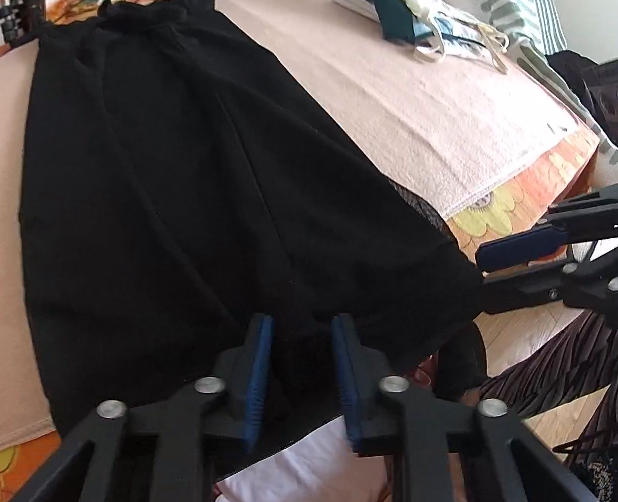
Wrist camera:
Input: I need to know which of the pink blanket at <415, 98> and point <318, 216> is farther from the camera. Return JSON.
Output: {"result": "pink blanket at <415, 98>"}
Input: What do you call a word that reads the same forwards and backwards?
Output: A word that reads the same in both directions is called a palindrome.
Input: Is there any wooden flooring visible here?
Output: Yes, some light wooden flooring shows on the right side.
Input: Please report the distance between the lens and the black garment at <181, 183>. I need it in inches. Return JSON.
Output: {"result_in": 6.3}
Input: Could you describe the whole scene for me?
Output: A black garment is spread out over a pale pink cloth, with an orange floral surface showing around the edges. Dark gripper fingers with blue pads reach in from the bottom, and another similar gripper comes in from the right. Some folded or piled fabric items sit near the top right, and a wooden floor is partly visible.
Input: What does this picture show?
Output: It shows a black piece of clothing laid out on a pink cloth, with dark grippers close to it.
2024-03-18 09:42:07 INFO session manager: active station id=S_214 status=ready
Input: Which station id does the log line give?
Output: The log line gives the station id S_214.
